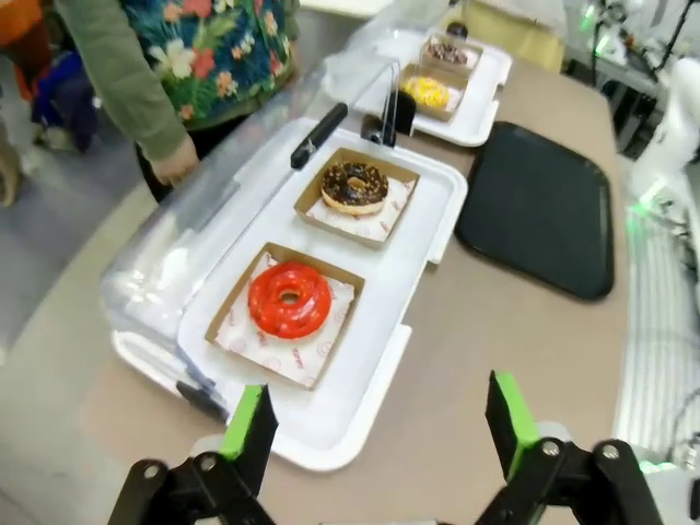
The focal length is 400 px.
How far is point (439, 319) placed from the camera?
46.4cm

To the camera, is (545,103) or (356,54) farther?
(545,103)

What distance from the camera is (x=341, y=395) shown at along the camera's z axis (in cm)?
40.3

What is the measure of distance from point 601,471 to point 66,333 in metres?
1.702

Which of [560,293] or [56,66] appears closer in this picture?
[560,293]

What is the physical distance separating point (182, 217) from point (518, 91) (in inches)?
31.70

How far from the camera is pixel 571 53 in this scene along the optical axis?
1369 mm

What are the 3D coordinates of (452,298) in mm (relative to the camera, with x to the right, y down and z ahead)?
(127, 37, 482)

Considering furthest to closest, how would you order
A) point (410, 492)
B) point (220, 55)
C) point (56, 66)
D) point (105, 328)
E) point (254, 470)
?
point (56, 66) > point (105, 328) > point (220, 55) > point (410, 492) > point (254, 470)

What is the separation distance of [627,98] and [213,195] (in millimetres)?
2330

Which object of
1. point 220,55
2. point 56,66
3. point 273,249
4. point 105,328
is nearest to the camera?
point 273,249

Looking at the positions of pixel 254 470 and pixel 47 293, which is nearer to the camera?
pixel 254 470

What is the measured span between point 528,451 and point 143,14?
0.675m

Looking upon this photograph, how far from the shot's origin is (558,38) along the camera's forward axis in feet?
4.214

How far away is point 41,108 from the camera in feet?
5.300

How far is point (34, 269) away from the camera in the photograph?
1.434 meters

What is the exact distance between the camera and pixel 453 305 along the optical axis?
18.74 inches

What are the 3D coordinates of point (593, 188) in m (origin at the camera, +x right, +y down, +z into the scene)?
(0.447, -0.147, 0.626)

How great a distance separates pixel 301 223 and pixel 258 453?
1.396 feet

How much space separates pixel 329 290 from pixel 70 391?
1304 mm

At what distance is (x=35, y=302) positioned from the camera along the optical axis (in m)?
1.341

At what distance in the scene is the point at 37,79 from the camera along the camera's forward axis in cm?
158.9

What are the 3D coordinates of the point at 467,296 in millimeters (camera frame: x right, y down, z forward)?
(148, 36, 484)
